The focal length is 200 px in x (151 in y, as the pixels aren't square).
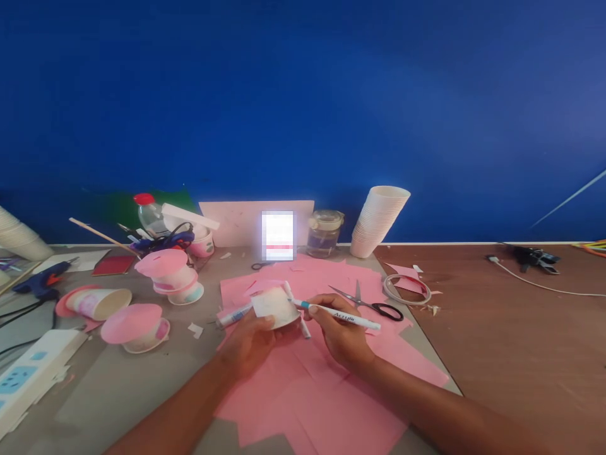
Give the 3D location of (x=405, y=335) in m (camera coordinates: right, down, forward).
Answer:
(0.170, 0.242, 0.361)

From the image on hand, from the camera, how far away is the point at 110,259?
0.463 m

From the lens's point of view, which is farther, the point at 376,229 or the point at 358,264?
the point at 358,264

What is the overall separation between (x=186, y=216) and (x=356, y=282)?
1.356 feet

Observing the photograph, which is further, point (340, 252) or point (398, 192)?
point (340, 252)

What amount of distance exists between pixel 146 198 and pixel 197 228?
0.411ft

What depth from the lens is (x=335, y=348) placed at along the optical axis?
25.3 cm

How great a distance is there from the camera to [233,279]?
1.426 ft

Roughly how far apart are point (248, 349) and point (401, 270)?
394 millimetres

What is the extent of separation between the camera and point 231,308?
37.6cm

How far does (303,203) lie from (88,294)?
0.479 meters

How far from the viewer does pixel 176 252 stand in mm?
317

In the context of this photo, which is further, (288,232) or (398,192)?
(288,232)

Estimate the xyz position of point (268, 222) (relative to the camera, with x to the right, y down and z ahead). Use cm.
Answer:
(-8.2, -1.5, 46.0)

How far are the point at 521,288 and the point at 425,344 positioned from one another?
0.996ft

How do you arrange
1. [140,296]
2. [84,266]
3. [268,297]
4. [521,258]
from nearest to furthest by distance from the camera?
[268,297] → [140,296] → [84,266] → [521,258]

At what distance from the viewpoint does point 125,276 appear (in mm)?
424

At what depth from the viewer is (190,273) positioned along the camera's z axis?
352 millimetres

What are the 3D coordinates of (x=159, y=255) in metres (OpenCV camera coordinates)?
(-0.233, 0.060, 0.300)

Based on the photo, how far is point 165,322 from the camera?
1.080ft

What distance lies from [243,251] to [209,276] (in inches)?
4.66

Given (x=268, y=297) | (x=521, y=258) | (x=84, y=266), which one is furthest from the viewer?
(x=521, y=258)

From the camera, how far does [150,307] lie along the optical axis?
298mm
